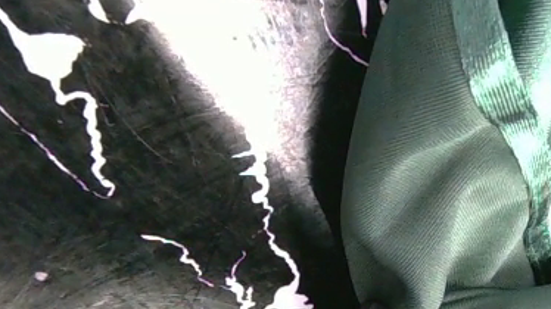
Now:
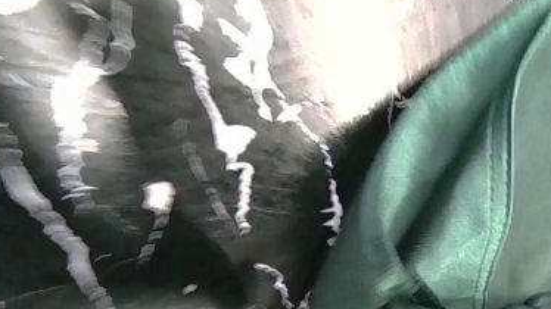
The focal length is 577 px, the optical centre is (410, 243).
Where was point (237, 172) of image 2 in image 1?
[74, 108]
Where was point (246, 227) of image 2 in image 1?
[112, 186]
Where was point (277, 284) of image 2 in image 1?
[183, 259]
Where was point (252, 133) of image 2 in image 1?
[83, 44]
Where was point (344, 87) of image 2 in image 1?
out of view
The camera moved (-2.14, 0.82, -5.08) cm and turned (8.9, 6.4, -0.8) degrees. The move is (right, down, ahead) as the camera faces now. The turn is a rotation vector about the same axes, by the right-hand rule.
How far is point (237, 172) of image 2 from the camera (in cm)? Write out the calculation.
Same point in image 1: (74, 108)
Lens distortion: small
With the camera's turn undone = (74, 108) rotated by (-8.9, -6.4, 0.8) degrees = (-7, 188)
Parallax in x = -7 − 237 = -244 px
Pixels from centre = -7 − 410 = -417 px
Depth = (focal length × move right − pixels from centre × move ahead) ÷ parallax = (577 × (-2.14) − (-417) × (-5.08)) ÷ (-244) = (-1234.78 − 2118.36) ÷ (-244) = -3353.14 ÷ (-244) = 13.7 cm
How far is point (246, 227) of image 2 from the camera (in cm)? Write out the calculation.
Same point in image 1: (112, 186)
Lens distortion: small
With the camera's turn undone = (112, 186) rotated by (-8.9, -6.4, 0.8) degrees = (27, 270)
Parallax in x = 27 − 246 = -219 px
Pixels from centre = 27 − 410 = -383 px
Depth = (focal length × move right − pixels from centre × move ahead) ÷ parallax = (577 × (-2.14) − (-383) × (-5.08)) ÷ (-219) = (-1234.78 − 1945.64) ÷ (-219) = -3180.42 ÷ (-219) = 14.5 cm
